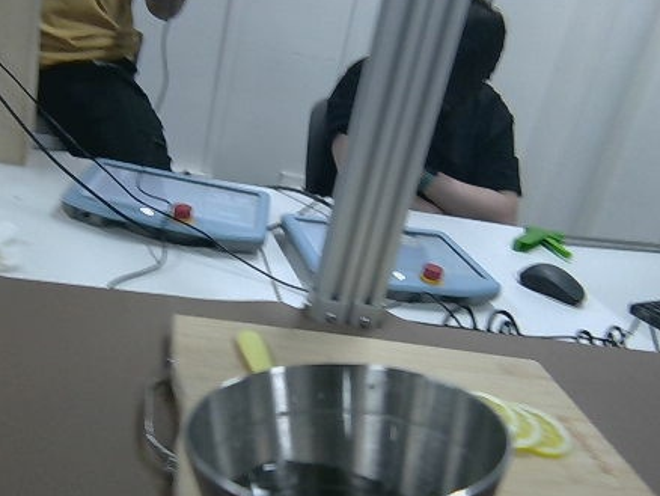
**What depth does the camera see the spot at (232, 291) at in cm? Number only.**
81.0

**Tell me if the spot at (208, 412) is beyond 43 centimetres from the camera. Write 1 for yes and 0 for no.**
0

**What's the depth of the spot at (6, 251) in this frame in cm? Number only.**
79.0

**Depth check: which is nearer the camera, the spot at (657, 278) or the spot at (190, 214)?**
spot at (190, 214)

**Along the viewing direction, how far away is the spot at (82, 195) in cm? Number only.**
95.4

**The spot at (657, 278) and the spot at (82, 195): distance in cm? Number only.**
97.6

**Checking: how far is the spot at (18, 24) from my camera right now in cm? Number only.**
95.2

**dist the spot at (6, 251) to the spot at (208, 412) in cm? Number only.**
65.5

